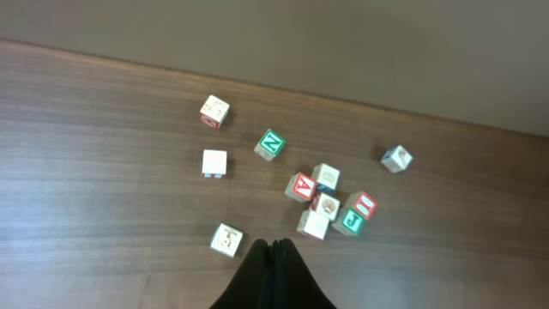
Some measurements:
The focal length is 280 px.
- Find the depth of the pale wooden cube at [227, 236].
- 344 millimetres
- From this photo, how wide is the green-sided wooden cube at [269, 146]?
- 31 millimetres
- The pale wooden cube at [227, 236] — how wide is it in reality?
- 32 millimetres
